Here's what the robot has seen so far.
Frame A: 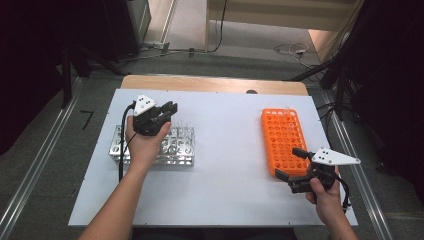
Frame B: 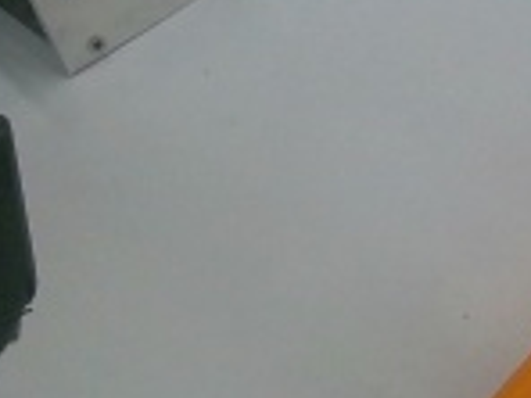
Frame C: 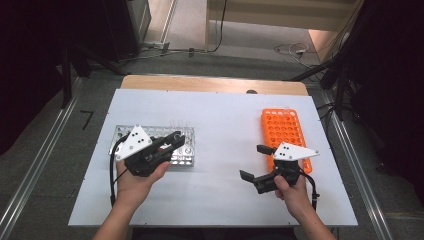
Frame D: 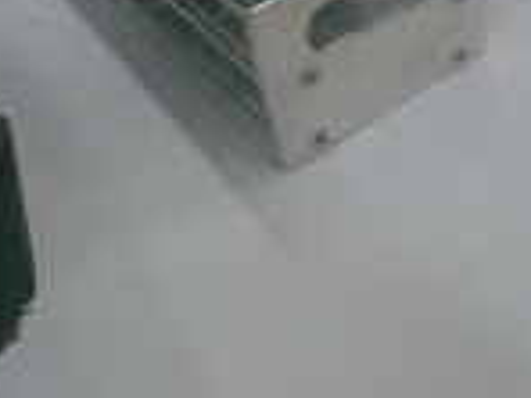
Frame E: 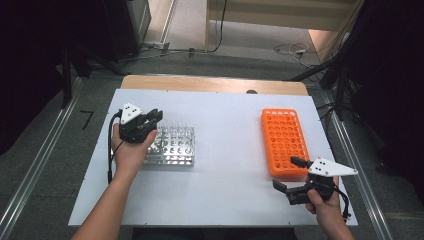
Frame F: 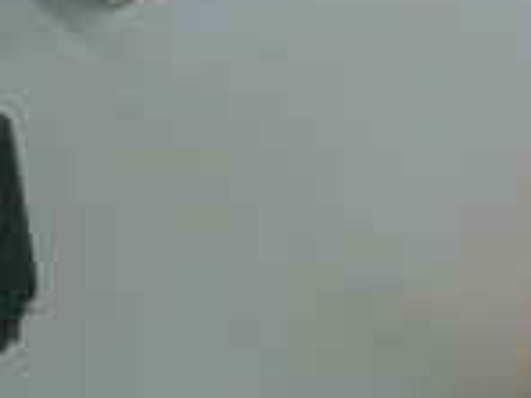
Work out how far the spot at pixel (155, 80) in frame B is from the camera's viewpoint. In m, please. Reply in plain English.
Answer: 0.33 metres from the camera.
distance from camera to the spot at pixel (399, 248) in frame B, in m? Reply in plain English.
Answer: Looks like 0.25 metres.
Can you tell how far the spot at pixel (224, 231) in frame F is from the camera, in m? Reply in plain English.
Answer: It's roughly 0.25 metres from the lens.
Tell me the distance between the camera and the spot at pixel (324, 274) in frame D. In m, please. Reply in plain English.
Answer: Estimated at 0.26 metres.
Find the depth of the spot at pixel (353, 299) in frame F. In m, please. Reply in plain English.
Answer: Estimated at 0.23 metres.
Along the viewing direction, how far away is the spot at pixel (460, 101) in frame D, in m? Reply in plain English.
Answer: Somewhere near 0.30 metres.
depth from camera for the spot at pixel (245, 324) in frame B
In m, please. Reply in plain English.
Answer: Estimated at 0.24 metres.
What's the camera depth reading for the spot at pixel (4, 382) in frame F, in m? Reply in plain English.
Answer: 0.23 metres from the camera.
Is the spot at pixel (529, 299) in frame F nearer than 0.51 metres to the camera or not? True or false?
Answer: true
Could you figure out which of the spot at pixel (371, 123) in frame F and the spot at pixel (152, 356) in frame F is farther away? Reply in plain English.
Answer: The more distant is the spot at pixel (371, 123) in frame F.
